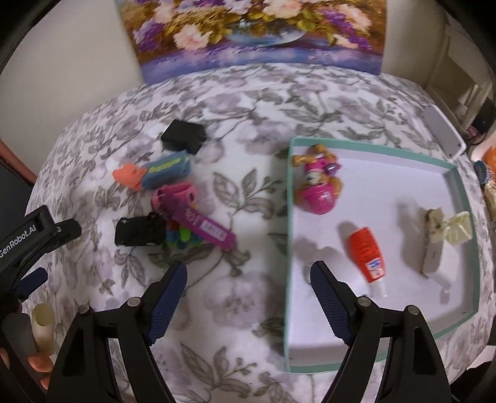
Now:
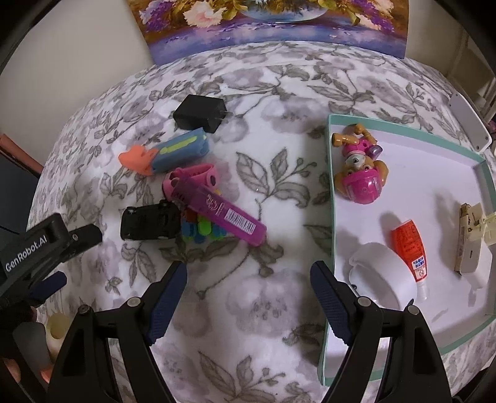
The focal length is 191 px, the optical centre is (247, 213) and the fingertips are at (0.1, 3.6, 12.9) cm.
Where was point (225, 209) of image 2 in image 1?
[201, 220]
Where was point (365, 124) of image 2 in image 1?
[327, 144]
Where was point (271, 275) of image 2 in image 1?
[240, 275]
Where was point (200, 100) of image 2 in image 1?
[184, 125]
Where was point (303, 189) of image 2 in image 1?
[269, 203]
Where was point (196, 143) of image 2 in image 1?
[179, 164]
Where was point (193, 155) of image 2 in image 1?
[176, 174]
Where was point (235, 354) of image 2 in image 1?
[212, 345]
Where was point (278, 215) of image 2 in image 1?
[247, 225]
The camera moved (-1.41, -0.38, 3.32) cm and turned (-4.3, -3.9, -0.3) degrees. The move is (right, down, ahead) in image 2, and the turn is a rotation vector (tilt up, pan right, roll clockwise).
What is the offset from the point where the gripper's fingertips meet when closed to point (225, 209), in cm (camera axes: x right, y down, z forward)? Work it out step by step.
In image 1: (201, 220)
Lens distortion: too large to triangulate
Depth by eye ≈ 13.9 cm
Right of the camera = (x - centre x) * depth / focal length = (225 - 247) * 13.9 / 191 = -1.6 cm
Down from the camera = (y - centre y) * depth / focal length = (209 - 213) * 13.9 / 191 = -0.3 cm
From the fingertips = (right, down, depth) - fingertips = (-1.6, -0.3, 13.9) - (0.1, 3.6, 12.9) = (-1.7, -3.9, 1.0) cm
Between the fingers? no
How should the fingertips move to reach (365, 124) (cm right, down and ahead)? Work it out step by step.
In image 1: (327, 144)
Lens distortion: too large to triangulate
Depth by eye ≈ 14.9 cm
Right of the camera ≈ 11.9 cm
Down from the camera ≈ -8.9 cm
From the fingertips = (right, down, depth) - fingertips = (11.9, -8.9, 14.9) - (0.1, 3.6, 12.9) = (11.8, -12.5, 2.0) cm
Between the fingers? no
